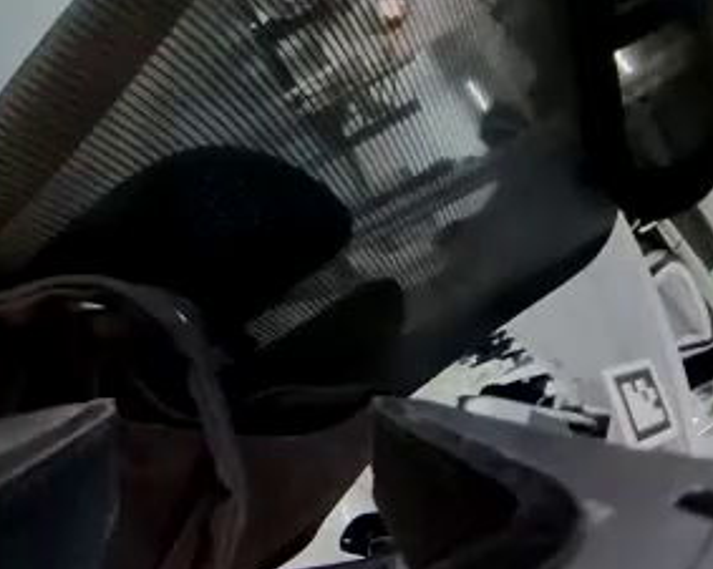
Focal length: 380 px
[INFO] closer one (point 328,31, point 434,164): point 328,31
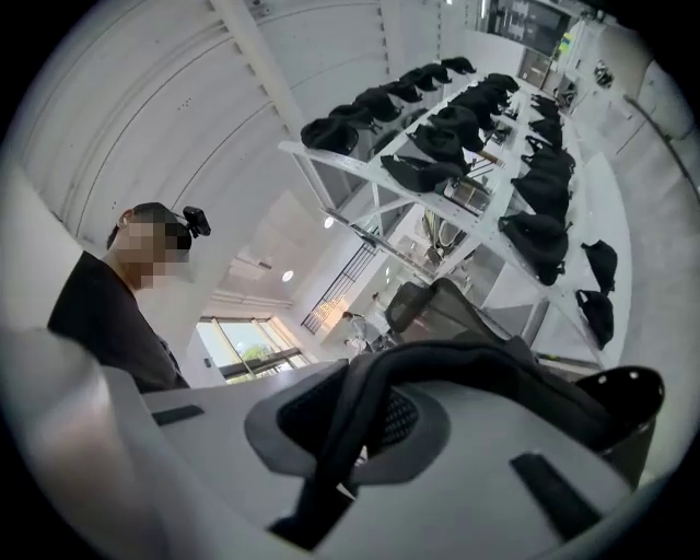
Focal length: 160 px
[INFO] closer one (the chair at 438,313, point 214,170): the chair at 438,313
